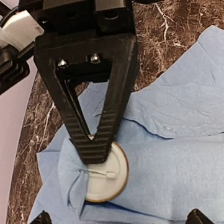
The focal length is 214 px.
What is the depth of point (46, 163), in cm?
45.8
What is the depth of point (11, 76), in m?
0.15
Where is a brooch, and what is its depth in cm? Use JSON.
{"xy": [107, 176], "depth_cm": 12.4}
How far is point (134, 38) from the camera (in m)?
0.12
